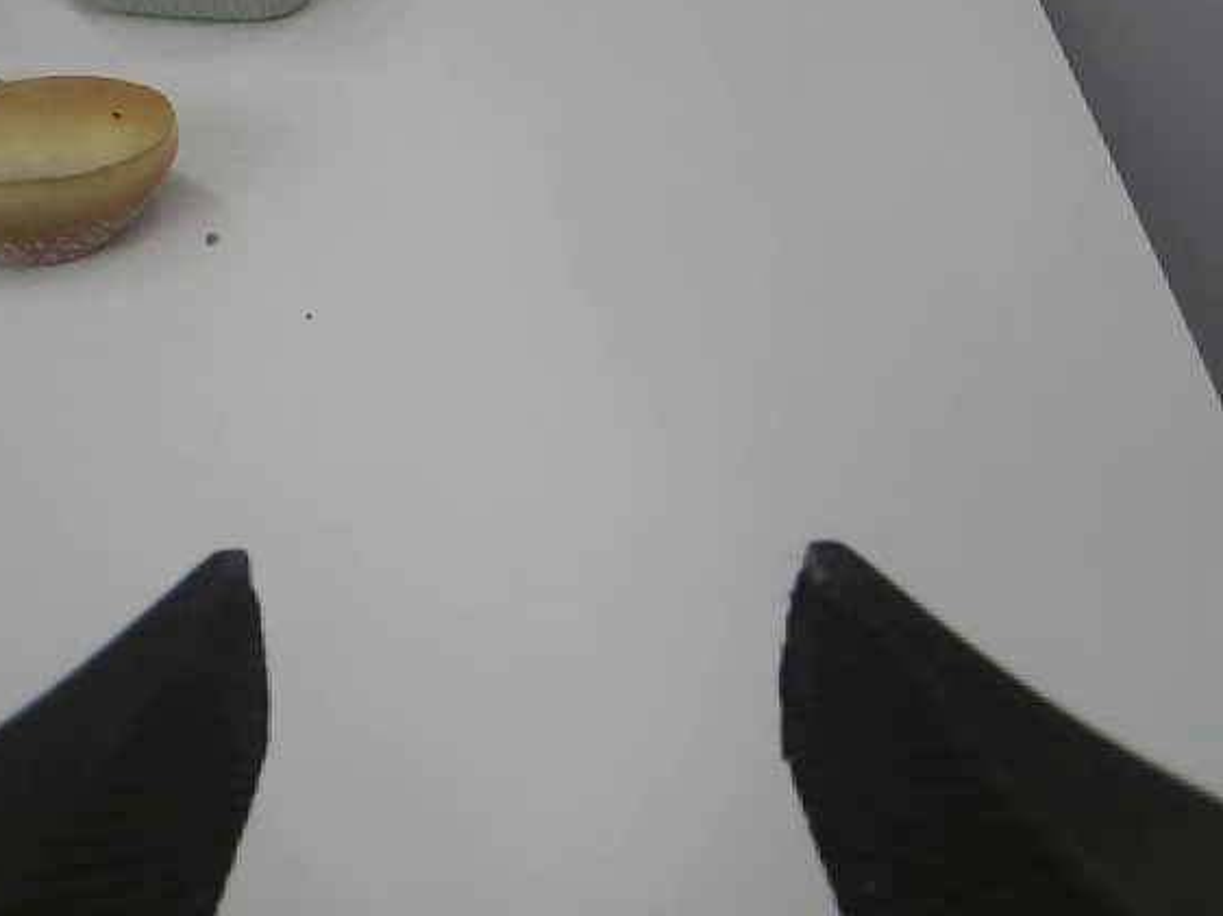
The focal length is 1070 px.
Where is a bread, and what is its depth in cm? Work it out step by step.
Pixel: (11, 166)
Endpoints: (6, 81), (6, 260)
Size in pixels = 260 - 81 = 179 px
Real size ≈ 6.6 cm
Distance = focal length × real size / size in pixels = 1070 × 6.6 / 179 = 39.5 cm
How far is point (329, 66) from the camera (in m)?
0.51
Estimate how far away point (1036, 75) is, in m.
0.54
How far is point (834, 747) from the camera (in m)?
0.10
